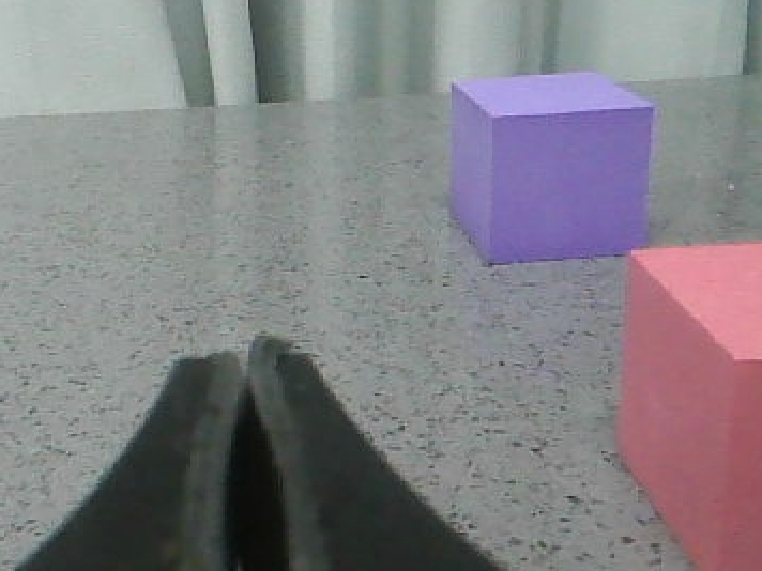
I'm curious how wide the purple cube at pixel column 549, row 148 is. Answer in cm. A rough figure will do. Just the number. 8
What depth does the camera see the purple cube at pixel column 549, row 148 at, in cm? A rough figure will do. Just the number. 39
